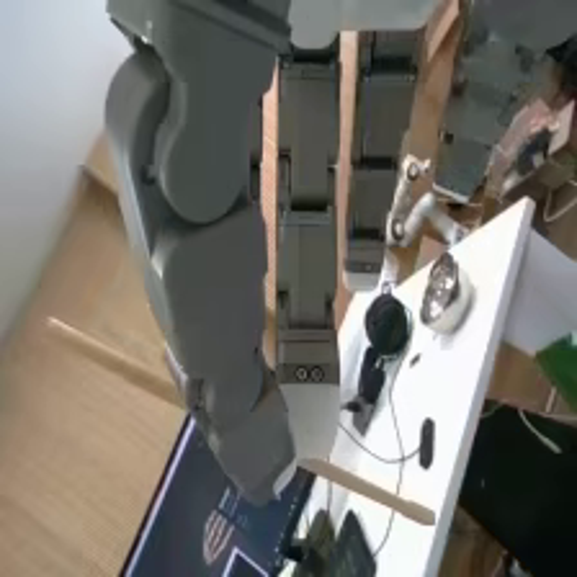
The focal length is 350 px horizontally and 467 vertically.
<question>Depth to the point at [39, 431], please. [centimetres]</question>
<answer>Approx. 231.3 centimetres.</answer>
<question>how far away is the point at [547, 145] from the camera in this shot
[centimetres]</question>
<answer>Approx. 164.4 centimetres.</answer>
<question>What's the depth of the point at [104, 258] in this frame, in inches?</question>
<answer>Approx. 99.1 inches.</answer>
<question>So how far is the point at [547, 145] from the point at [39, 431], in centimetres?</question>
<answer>Approx. 318.8 centimetres.</answer>
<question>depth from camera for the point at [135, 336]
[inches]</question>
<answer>Approx. 97.5 inches.</answer>
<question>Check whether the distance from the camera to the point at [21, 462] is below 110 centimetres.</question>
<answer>Nope.</answer>
